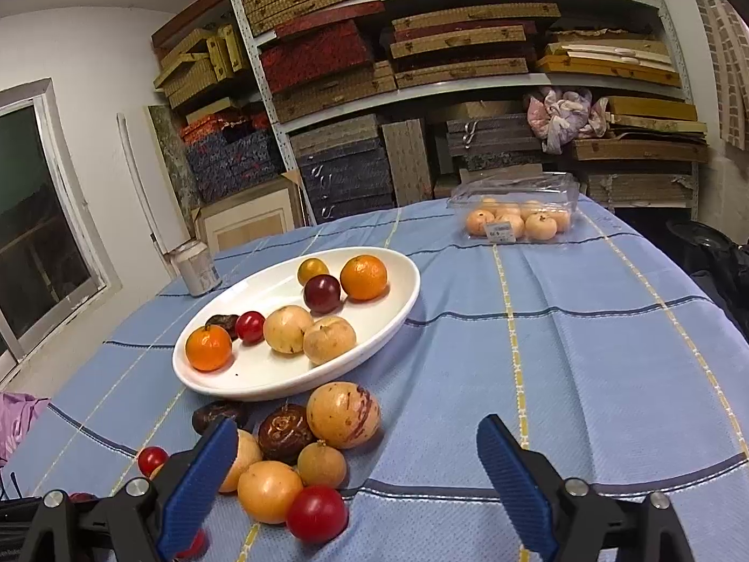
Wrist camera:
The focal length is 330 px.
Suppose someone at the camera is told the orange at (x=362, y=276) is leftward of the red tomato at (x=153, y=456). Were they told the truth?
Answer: No
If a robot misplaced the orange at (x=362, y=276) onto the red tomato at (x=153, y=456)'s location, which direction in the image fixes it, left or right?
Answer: Right
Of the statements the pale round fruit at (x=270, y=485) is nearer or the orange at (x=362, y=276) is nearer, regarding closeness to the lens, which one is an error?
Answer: The orange is nearer
